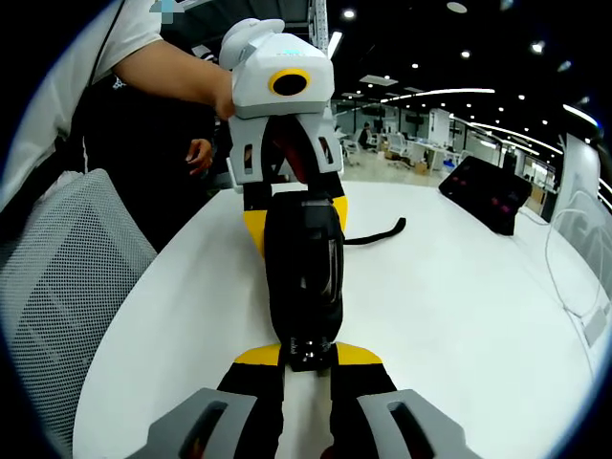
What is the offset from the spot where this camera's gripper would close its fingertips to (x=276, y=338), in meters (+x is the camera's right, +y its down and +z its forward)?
(-0.028, 0.007, 0.009)

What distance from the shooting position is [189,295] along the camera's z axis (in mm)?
167

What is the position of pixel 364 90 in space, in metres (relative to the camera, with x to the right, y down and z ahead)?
(1.480, -4.108, 4.149)

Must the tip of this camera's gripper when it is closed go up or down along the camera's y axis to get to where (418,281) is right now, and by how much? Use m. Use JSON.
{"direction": "up", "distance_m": 0.024}

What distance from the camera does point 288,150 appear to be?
0.575 ft

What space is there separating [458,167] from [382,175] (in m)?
3.03

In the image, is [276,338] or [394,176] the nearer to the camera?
[276,338]

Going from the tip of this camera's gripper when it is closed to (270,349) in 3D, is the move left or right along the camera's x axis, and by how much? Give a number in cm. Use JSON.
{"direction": "left", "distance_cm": 2.4}

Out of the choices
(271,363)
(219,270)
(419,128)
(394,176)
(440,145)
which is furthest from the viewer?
(419,128)

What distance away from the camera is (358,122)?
462.3 centimetres

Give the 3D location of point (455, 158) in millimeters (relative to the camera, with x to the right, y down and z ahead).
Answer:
(3305, -1928, 3409)

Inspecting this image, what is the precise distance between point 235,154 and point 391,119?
579.7 cm

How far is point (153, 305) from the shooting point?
151 millimetres

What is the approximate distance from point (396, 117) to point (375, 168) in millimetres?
2416

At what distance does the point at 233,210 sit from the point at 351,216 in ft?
0.65

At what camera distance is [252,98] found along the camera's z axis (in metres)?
0.11

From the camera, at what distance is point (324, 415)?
0.283 feet

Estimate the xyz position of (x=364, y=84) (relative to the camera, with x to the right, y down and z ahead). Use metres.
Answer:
(1.433, -4.128, 3.927)

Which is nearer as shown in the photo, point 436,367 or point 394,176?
point 436,367

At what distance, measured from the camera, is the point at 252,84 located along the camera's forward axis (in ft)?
0.33

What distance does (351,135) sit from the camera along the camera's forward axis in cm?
465.0

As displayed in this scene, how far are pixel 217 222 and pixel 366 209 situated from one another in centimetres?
24.1

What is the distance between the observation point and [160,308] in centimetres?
14.9

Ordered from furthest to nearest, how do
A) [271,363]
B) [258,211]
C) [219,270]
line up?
1. [219,270]
2. [258,211]
3. [271,363]

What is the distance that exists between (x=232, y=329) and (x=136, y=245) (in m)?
0.20

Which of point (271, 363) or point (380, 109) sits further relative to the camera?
point (380, 109)

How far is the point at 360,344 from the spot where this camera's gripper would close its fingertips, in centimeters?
3.4
